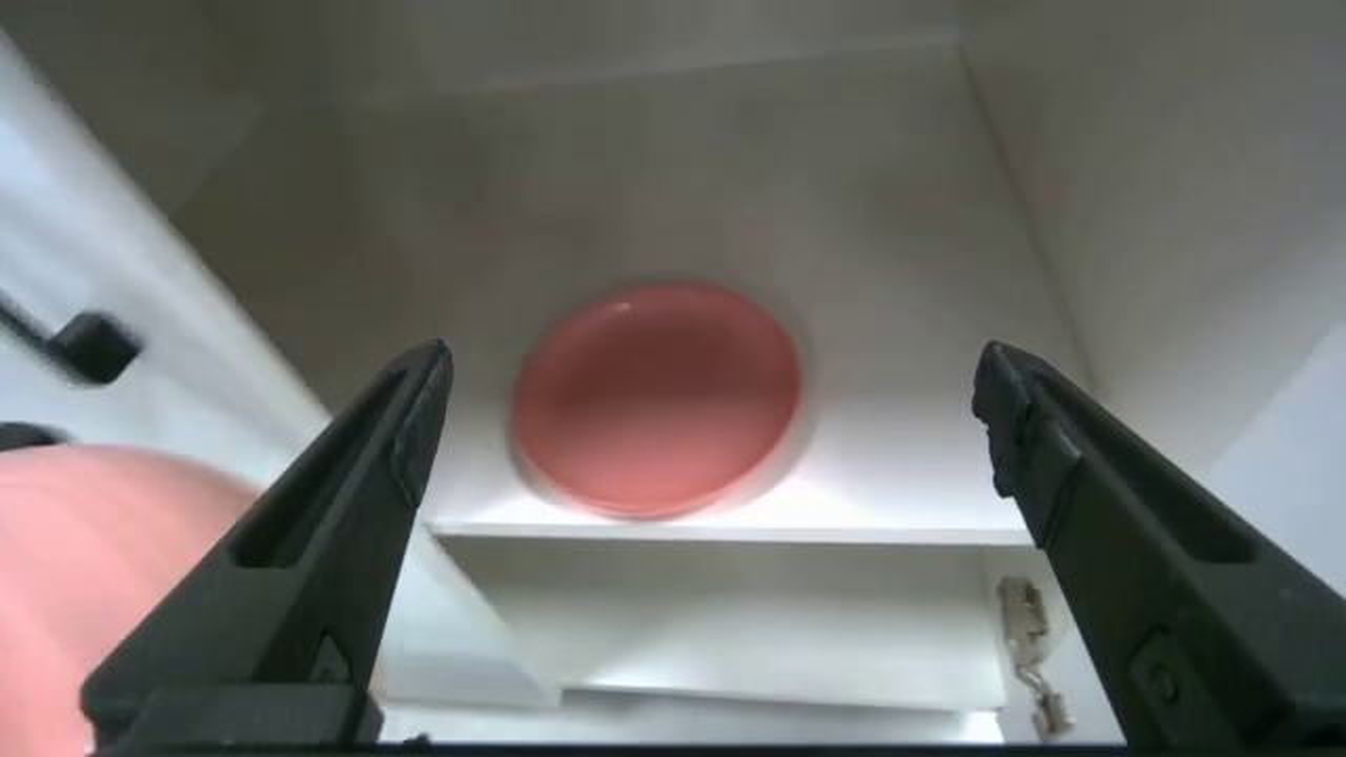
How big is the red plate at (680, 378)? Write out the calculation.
Real size ≈ 15.7 cm
Opposite edges: (549, 484), (764, 311)
Apparent size = √((764 − 549)² + (484 − 311)²) = 276 px
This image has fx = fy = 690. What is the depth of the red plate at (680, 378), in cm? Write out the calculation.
Depth = focal length × real size / apparent size = 690 × 15.7 / 276 = 39.2 cm
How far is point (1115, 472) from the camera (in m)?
0.093
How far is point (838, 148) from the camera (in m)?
0.529
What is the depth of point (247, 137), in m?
0.660
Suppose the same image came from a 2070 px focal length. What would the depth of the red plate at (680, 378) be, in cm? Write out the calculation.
Depth = focal length × real size / apparent size = 2070 × 15.7 / 276 = 117.8 cm
